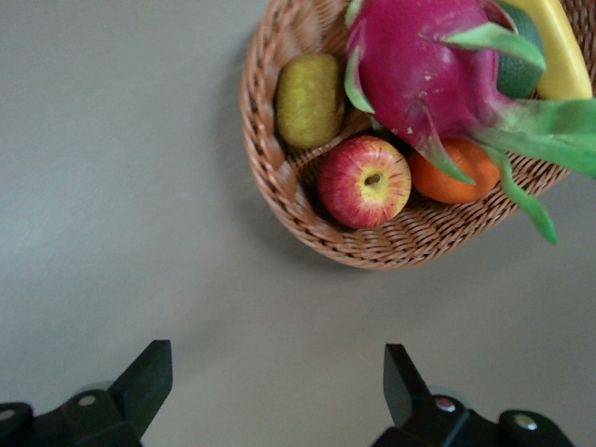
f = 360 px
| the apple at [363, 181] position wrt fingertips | Right: 57mm; up: 87mm; forward: 113mm. |
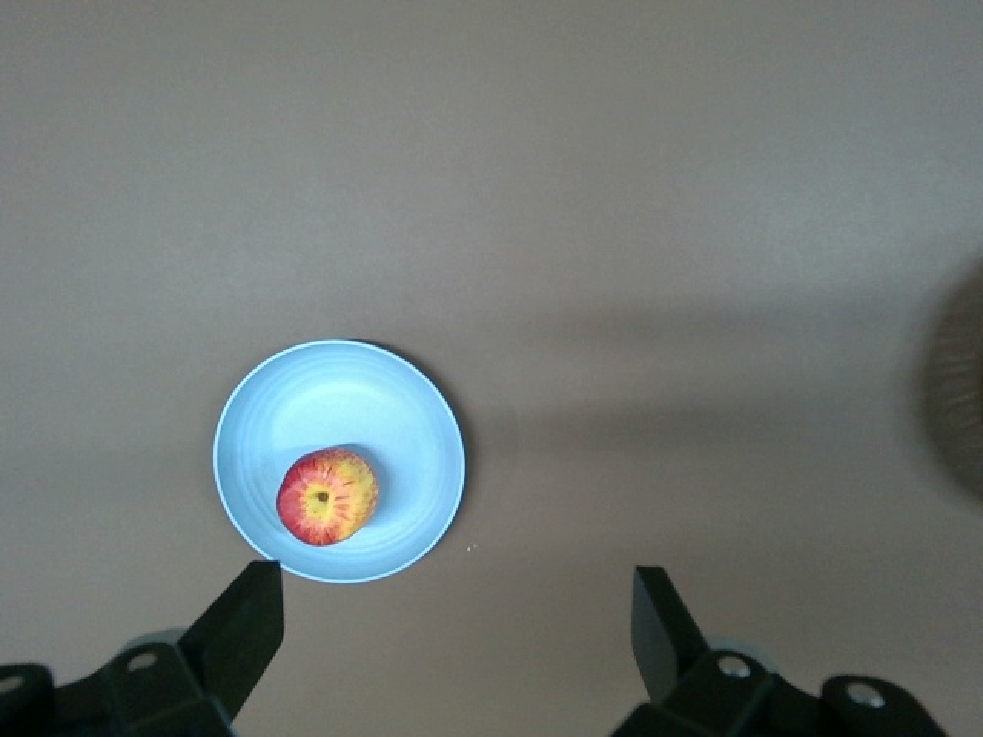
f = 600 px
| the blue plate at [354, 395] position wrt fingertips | Left: 105mm; up: 18mm; forward: 320mm. |
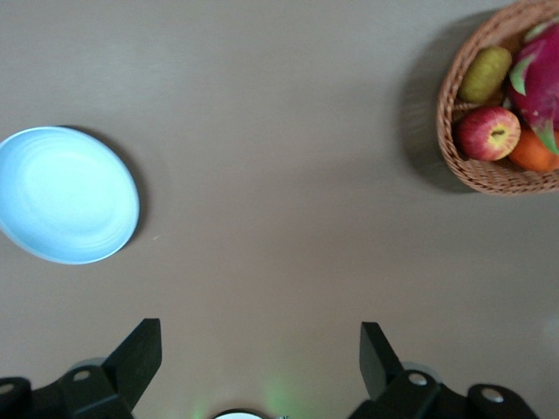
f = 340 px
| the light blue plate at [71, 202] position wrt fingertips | Left: 295mm; up: 49mm; forward: 326mm. |
